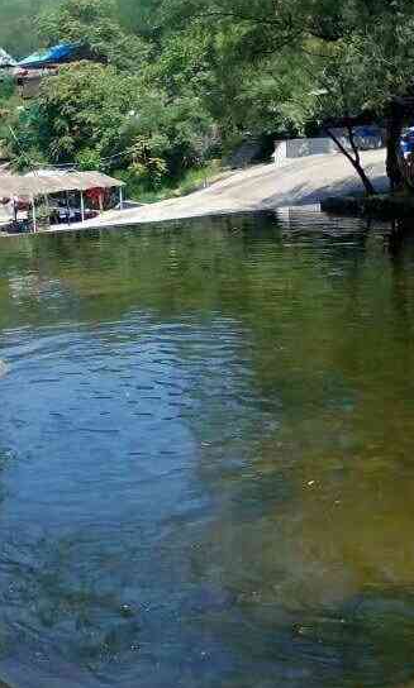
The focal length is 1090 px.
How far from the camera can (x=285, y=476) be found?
8316 mm

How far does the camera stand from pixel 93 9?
67.9 m

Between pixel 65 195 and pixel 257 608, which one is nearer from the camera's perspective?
pixel 257 608

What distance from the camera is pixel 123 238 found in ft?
110

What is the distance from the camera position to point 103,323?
53.6ft

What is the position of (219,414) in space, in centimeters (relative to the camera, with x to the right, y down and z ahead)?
(12, 65, 1030)

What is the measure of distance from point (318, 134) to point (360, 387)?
42.8 meters

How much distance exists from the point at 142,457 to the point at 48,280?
1422cm

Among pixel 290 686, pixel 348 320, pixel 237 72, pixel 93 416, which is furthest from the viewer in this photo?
pixel 237 72

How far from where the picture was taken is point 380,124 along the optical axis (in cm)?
3531

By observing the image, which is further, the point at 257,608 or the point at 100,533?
the point at 100,533

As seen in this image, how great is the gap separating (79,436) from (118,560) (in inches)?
123

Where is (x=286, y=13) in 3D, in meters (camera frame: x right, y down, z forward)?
(2.11, -8.73, 28.30)

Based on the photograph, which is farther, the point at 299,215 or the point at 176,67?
the point at 176,67

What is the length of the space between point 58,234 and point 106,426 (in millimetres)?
30415

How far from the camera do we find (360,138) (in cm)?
5021

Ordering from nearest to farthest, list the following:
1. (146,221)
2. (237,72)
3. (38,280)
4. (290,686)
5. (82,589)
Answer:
(290,686)
(82,589)
(38,280)
(237,72)
(146,221)

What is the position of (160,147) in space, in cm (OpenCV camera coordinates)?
(-237, -998, 5475)

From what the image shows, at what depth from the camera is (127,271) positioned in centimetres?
2342

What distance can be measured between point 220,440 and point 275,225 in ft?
80.9

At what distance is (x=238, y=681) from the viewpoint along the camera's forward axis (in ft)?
17.1

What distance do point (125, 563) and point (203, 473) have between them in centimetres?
185

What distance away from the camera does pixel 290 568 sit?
21.5 feet
